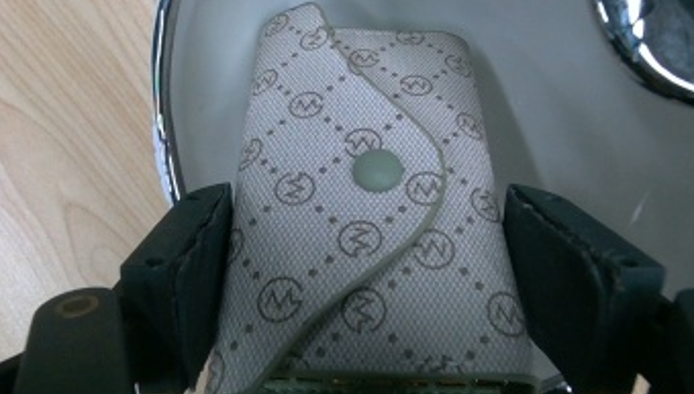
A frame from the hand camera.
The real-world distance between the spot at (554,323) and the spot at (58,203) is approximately 0.173 meters.
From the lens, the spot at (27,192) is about 0.165 meters away.
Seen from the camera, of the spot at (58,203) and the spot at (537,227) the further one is the spot at (58,203).
